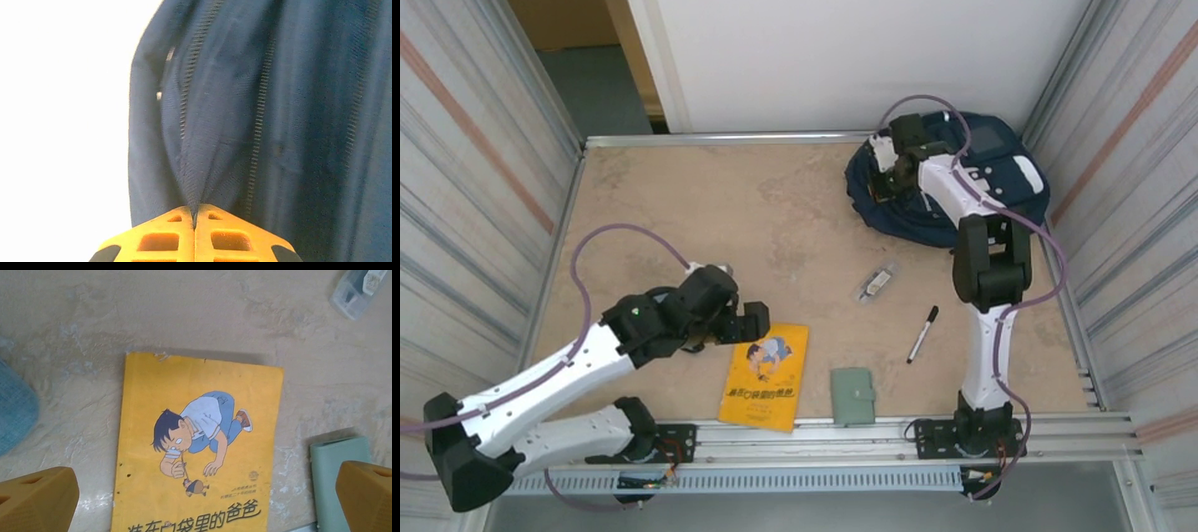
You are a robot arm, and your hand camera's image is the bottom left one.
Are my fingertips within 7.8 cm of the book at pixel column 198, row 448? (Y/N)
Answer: N
